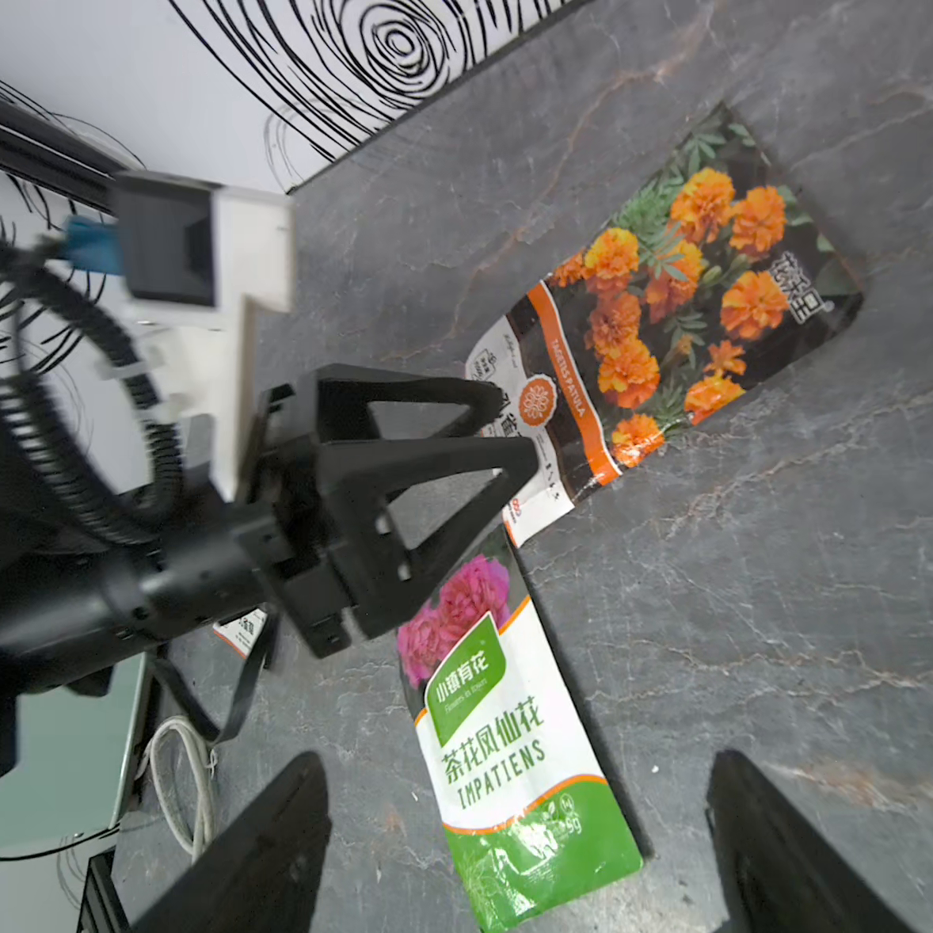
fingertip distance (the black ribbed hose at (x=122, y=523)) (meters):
0.156
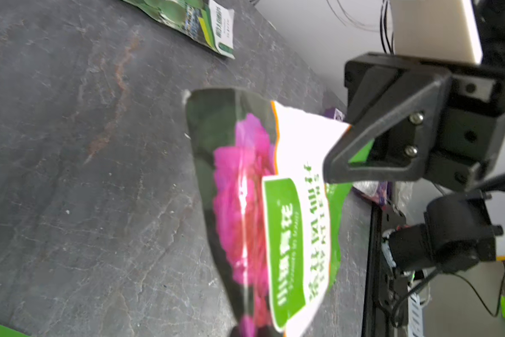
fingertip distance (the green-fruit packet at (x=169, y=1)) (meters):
0.428
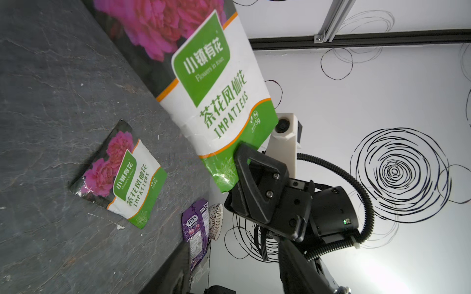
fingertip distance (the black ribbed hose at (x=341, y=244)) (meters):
0.217
